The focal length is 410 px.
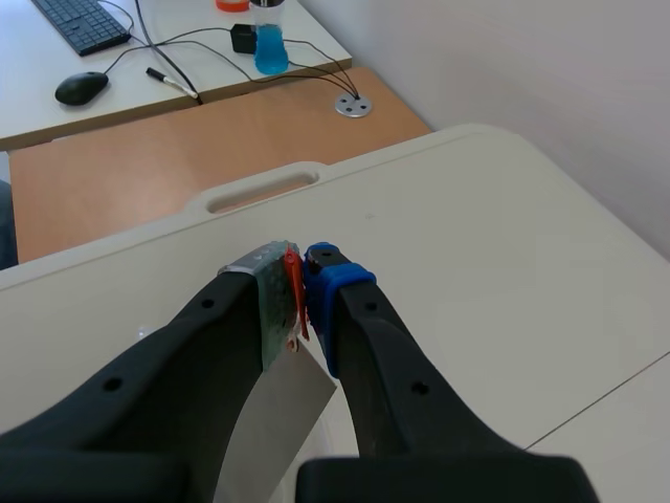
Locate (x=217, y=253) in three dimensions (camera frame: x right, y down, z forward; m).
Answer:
(-0.096, 0.003, 0.317)

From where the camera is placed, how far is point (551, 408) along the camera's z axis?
0.861 feet

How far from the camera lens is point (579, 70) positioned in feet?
1.599

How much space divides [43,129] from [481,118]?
2.433 feet

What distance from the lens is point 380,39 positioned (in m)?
0.816

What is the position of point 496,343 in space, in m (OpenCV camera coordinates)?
(0.110, 0.066, 0.288)

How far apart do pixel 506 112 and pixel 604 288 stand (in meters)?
0.374

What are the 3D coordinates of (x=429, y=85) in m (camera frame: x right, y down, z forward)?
(0.160, -0.296, 0.737)

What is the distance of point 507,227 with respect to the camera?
0.352 meters

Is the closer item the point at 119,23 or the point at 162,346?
the point at 162,346

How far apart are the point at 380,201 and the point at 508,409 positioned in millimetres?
190

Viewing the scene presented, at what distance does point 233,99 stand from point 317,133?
0.192 meters

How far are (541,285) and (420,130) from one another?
1.705ft

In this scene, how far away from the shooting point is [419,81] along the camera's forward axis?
760 mm

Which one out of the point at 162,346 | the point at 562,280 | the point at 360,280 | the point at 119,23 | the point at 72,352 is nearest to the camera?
the point at 162,346

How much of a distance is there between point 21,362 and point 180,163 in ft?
1.575

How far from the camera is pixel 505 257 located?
13.12 inches

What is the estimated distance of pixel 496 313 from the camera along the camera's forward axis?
0.302 m

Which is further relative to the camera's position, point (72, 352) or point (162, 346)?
point (72, 352)

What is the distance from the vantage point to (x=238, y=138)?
72.9 cm

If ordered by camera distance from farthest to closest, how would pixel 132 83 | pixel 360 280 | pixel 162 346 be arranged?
1. pixel 132 83
2. pixel 360 280
3. pixel 162 346

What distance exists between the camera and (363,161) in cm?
38.7

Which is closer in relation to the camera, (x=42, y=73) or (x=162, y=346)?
(x=162, y=346)
